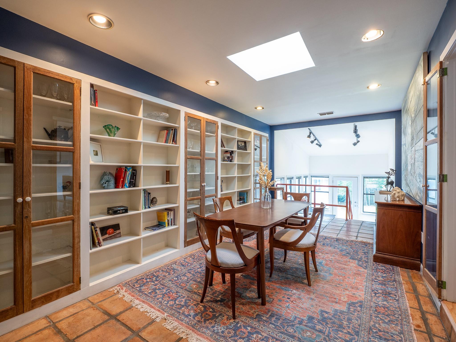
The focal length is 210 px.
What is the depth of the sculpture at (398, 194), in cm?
305.0
